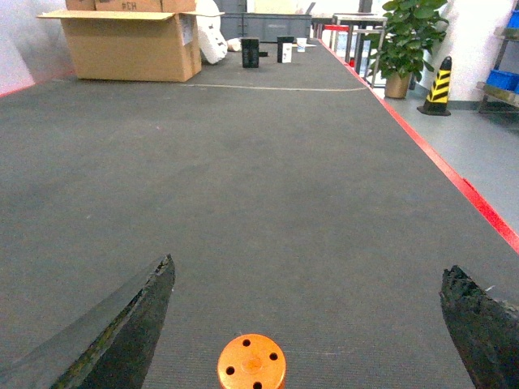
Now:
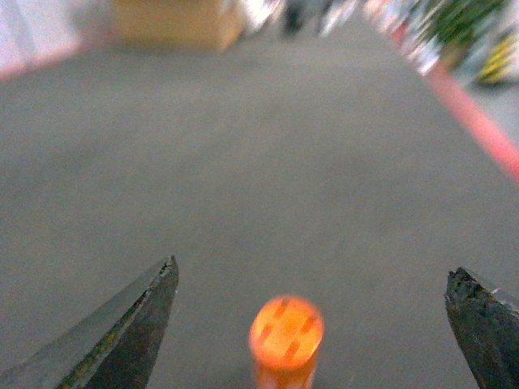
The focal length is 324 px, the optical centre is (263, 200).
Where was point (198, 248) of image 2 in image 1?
hidden
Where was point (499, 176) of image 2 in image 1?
[450, 195]
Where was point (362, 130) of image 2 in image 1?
[322, 157]
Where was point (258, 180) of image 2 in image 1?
[222, 212]
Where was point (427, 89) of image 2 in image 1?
[382, 114]
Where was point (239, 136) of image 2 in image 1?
[203, 168]
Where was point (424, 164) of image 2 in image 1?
[382, 187]
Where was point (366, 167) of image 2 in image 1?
[327, 193]
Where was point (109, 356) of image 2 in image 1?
on the gripper
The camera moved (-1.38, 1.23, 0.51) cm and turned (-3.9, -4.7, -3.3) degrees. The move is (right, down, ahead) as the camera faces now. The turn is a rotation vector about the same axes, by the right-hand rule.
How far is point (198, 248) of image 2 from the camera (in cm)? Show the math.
Same point in image 1: hidden, so can't triangulate
Depth by eye ≈ 36.3 cm
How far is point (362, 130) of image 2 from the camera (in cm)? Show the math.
Same point in image 1: (322, 157)
Lens distortion: small
With the camera's turn undone = (322, 157) rotated by (3.9, 4.7, 3.3) degrees = (354, 138)
Disparity in x = 354 − 362 = -8 px, too small to triangulate
Depth by eye ≈ 60.0 cm
